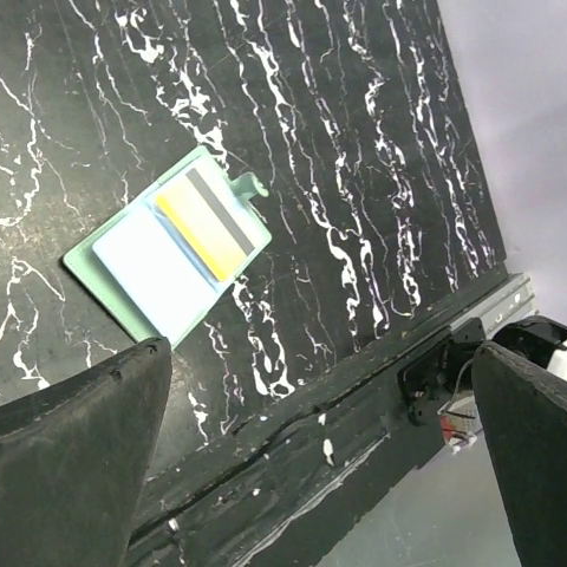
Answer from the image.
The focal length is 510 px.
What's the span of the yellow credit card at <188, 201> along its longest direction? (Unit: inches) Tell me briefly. Lengthwise, the yellow credit card at <188, 201> comes in at around 3.5 in.
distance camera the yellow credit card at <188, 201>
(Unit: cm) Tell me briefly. In this image, the depth of the yellow credit card at <188, 201> is roughly 41.1 cm.
